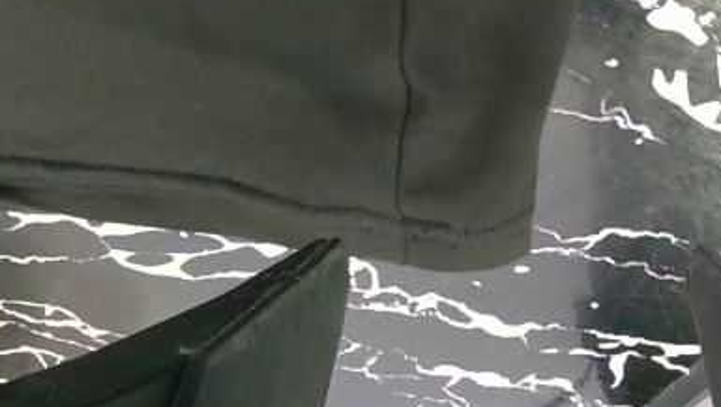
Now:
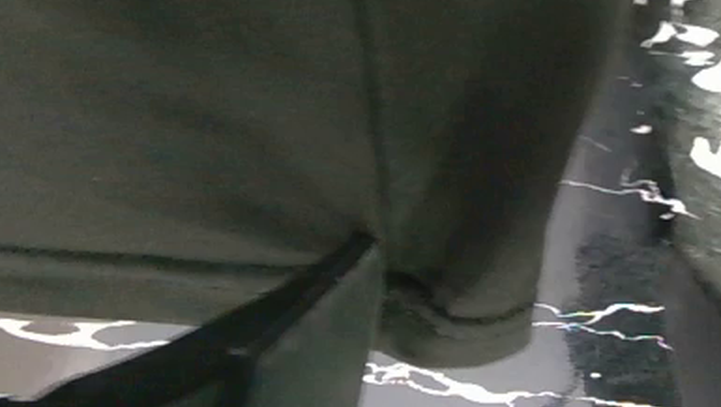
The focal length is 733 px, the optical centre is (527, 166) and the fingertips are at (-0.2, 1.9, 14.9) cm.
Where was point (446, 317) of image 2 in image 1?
[462, 233]
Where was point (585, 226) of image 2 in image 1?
[573, 151]
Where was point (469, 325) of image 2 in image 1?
[485, 236]
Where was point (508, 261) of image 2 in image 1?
[508, 178]
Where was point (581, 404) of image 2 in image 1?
[584, 337]
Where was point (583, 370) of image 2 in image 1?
[583, 299]
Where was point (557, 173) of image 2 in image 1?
[546, 101]
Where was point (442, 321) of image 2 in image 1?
[459, 237]
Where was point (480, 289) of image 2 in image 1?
[487, 205]
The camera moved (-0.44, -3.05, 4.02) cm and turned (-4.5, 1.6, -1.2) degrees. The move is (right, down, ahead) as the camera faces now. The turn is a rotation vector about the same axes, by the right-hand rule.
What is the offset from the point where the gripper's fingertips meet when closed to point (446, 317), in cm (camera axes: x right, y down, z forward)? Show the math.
Match in image 1: (462, 233)
Lens distortion: small
Corrected for the turn = (462, 233) rotated by (4.5, -1.6, 1.2) degrees = (441, 174)
Disparity in y = 174 - 317 = -143 px
Pixels from centre = 174 - 166 = 8 px
Depth = (focal length * move down - pixels from centre * move ahead) / disparity = (733 * (-3.05) - 8 * 4.02) / (-143) = (-2235.65 - 32.16) / (-143) = -2267.81 / (-143) = 15.9 cm
Right of the camera = (x - centre x) * depth / focal length = (446 - 527) * 15.9 / 733 = -1.8 cm
Down from the camera = (y - centre y) * depth / focal length = (317 - 166) * 15.9 / 733 = 3.3 cm
Offset = (right, down, depth) - fingertips = (-1.8, 3.3, 15.9) - (-0.2, 1.9, 14.9) = (-1.6, 1.4, 1.0) cm
Would the fingertips close on that exact spot? maybe
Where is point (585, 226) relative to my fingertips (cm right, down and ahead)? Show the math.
Match in image 1: (573, 151)
Lens distortion: small
Corrected for the turn = (573, 151) rotated by (4.5, -1.6, 1.2) degrees = (554, 94)
Disparity in y = 94 - 226 = -132 px
Pixels from centre = 94 - 166 = -72 px
Depth = (focal length * move down - pixels from centre * move ahead) / disparity = (733 * (-3.05) - (-72) * 4.02) / (-132) = (-2235.65 - (-289.44)) / (-132) = -1946.21 / (-132) = 14.7 cm
Right of the camera = (x - centre x) * depth / focal length = (585 - 527) * 14.7 / 733 = 1.2 cm
Down from the camera = (y - centre y) * depth / focal length = (226 - 166) * 14.7 / 733 = 1.2 cm
Offset = (right, down, depth) - fingertips = (1.2, 1.2, 14.7) - (-0.2, 1.9, 14.9) = (1.4, -0.7, -0.2) cm
Would the fingertips close on that exact spot? yes
